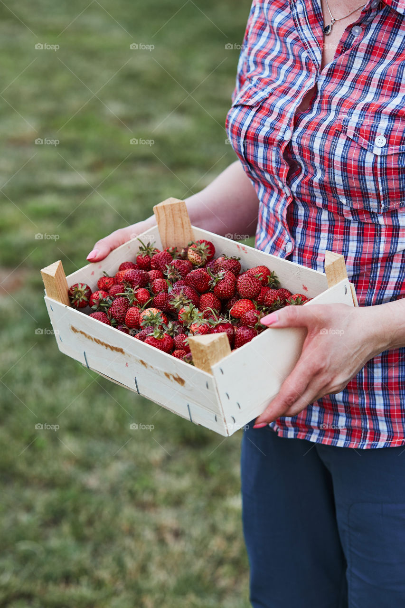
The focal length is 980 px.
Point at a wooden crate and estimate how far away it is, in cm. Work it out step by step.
Location: (214, 362)
Edge pixels: (53, 327), (355, 303)
Apparent size = sqrt((355 - 53)**2 + (327 - 303)**2) = 303 px
True size ~ 37.0 cm
Depth = focal length * true size / apparent size = 980 * 37.0 / 303 = 119.7 cm
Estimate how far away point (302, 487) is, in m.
1.367
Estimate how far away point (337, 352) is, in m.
1.159
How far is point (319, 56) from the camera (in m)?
1.204
